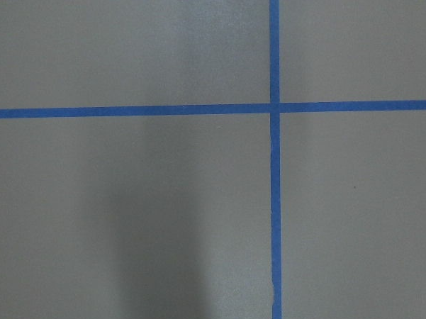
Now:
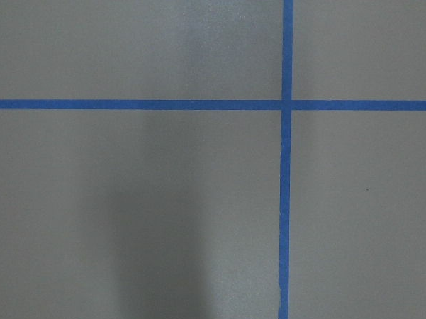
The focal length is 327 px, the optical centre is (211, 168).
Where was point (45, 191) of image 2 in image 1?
[45, 196]
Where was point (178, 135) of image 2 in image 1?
[172, 139]
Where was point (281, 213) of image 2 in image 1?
[272, 212]
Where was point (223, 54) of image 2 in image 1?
[213, 60]
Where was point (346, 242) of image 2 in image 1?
[336, 238]
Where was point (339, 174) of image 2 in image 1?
[328, 173]
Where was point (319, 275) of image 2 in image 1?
[310, 271]
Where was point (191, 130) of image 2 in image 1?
[184, 134]
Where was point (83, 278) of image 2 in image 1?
[84, 279]
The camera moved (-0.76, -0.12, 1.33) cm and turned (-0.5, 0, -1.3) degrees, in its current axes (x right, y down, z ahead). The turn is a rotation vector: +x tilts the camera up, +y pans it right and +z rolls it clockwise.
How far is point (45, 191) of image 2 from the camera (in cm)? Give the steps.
Match in image 1: (45, 196)
Lens distortion: small
Without the rotation = (45, 196) rotated by (0.5, 0, 1.3) degrees = (45, 189)
Shift in y = 189 − 191 = -2 px, too small to triangulate
Depth by eye ≈ 34.0 cm
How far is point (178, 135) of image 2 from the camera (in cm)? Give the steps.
Match in image 1: (172, 139)
Lens distortion: small
Without the rotation = (172, 139) rotated by (0.5, 0, 1.3) degrees = (173, 135)
Shift in x = 173 − 178 = -5 px, too small to triangulate
Depth by eye ≈ 33.5 cm
